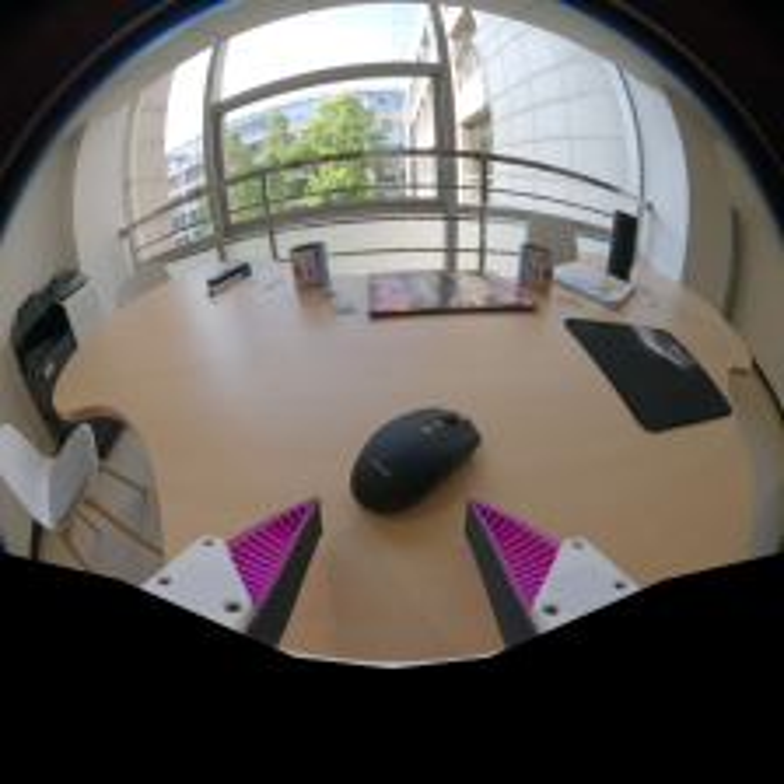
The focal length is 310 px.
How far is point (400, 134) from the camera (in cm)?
133.2
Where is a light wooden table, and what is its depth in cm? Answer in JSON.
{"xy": [281, 369], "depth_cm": 35.3}
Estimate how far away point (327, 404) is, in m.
0.300
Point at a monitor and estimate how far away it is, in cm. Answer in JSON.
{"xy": [621, 246], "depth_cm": 60.0}
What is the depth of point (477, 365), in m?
0.338
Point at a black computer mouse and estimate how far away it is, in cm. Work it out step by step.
Position in the image: (414, 456)
Opposite edges: (385, 428), (436, 486)
Size in pixels = √((436 − 385)² + (486 − 428)²) = 77 px
True size ≈ 5.4 cm
Distance = focal length × true size ÷ size in pixels = 310 × 5.4 ÷ 77 = 21.7 cm
